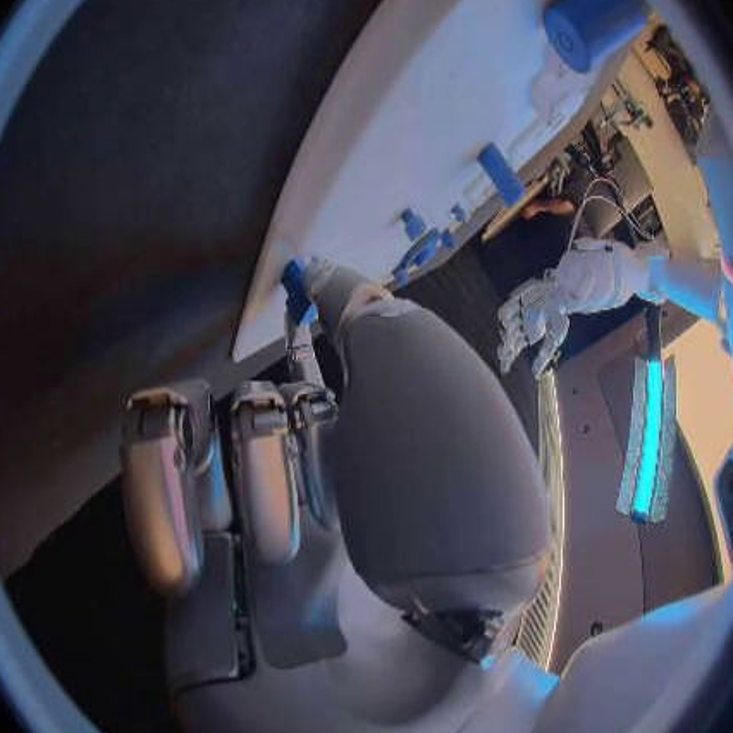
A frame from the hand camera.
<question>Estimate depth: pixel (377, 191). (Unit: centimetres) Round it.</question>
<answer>10</answer>
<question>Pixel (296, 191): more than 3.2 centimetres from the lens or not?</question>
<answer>yes</answer>
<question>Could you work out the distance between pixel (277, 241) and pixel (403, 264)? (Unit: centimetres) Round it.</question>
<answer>23</answer>
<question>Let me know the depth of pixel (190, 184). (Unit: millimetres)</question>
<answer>52</answer>
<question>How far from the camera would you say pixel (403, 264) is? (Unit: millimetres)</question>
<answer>294</answer>
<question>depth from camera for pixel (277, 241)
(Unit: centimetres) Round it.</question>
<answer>10</answer>
